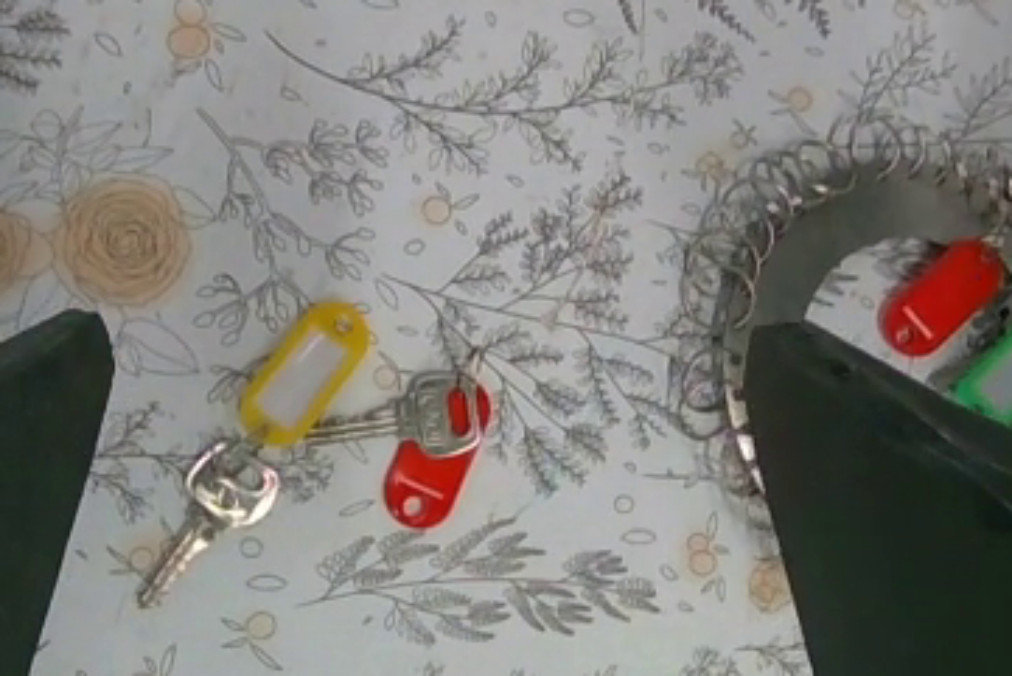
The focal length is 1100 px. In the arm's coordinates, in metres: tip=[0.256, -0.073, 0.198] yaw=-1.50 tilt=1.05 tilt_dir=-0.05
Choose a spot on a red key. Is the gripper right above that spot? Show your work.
Red key: at (920, 318)
Spot straight below the gripper: (309, 368)
Gap right in the image ~ 0.206 m
Gap up in the image ~ 0.016 m
Image right, in the arm's axes = (cos(yaw), sin(yaw)) = (cos(-1.50), sin(-1.50)) = (0.071, -0.997)
Image up, in the arm's axes = (-sin(yaw), cos(yaw)) = (0.997, 0.071)
Move = gap right * image right + gap up * image up = 0.206 * (0.071, -0.997) + 0.016 * (0.997, 0.071) = (0.031, -0.204) m
Goal = tip + move = (0.256, -0.073) + (0.031, -0.204) = (0.287, -0.277) m
Length of the move = sqrt(0.031**2 + (-0.204)**2) = 0.206 m
Lined up (within 0.02 m)? 0.206 >= 0.02, so no
